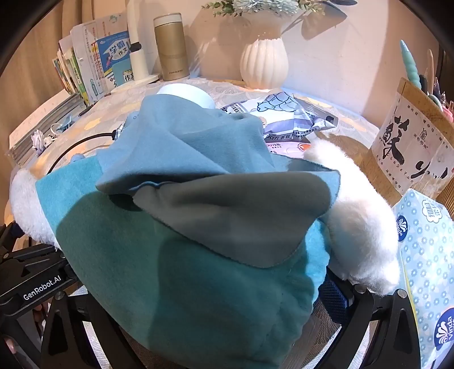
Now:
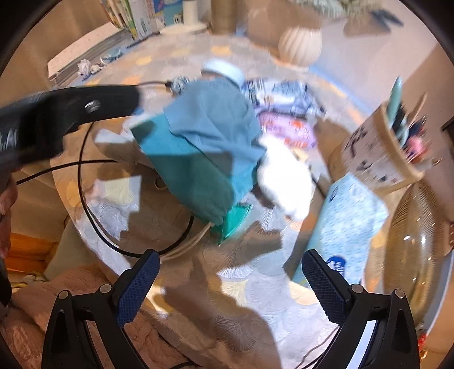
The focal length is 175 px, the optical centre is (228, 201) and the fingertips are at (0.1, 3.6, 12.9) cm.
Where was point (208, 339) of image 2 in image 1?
out of view
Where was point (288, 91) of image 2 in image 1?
[281, 105]
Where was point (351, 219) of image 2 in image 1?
[442, 250]
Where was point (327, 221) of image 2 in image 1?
[417, 272]
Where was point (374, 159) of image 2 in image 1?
[431, 152]
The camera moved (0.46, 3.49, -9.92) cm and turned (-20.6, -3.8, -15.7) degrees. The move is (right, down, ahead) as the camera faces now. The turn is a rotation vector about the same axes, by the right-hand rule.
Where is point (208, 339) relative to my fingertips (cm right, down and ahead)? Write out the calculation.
In image 1: out of view, so can't triangulate
Estimated depth ~ 15.6 cm
Right of the camera ~ -2.3 cm
Down from the camera ~ 16.1 cm
Offset = (right, down, depth) - fingertips = (-2.3, 16.1, 15.6) - (0.1, 3.6, 12.9) = (-2.4, 12.5, 2.7) cm
Between the fingers? no
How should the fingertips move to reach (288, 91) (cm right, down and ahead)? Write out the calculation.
In image 1: (281, 105)
Lens distortion: significant, but it mostly cancels in the depth
Without the rotation = (281, 105) rotated by (20.6, 3.8, 15.7) degrees = (357, 23)
Disparity in x = 357 - 288 = 69 px
Pixels from centre = 357 - 228 = 129 px
Depth = (focal length * move right - pixels from centre * move ahead) / disparity = (175 * 0.46 - 129 * (-9.92)) / 69 = (80.5 - (-1279.68)) / 69 = 1360.18 / 69 = 19.7 cm
Right of the camera ~ 8.3 cm
Down from the camera ~ -15.1 cm
Offset = (right, down, depth) - fingertips = (8.3, -15.1, 19.7) - (0.1, 3.6, 12.9) = (8.2, -18.7, 6.8) cm
Between the fingers? no
